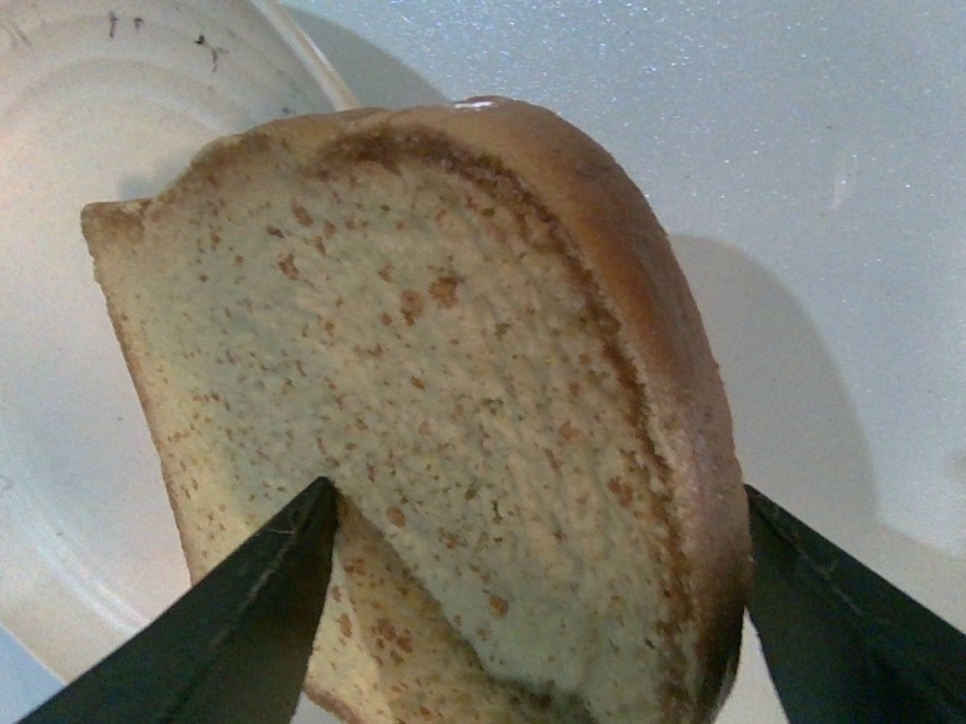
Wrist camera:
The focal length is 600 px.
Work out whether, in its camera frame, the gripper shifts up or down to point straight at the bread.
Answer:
up
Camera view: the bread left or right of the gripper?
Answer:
left
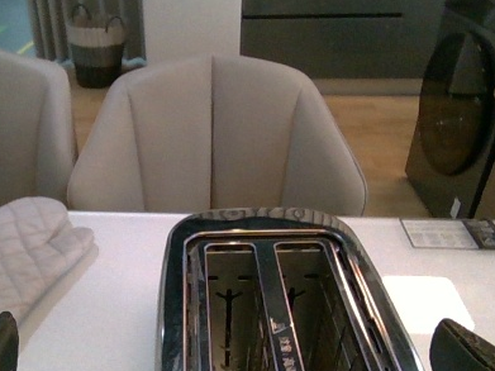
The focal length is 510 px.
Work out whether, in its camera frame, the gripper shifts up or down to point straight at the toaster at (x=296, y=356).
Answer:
down
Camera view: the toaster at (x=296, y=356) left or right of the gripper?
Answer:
right
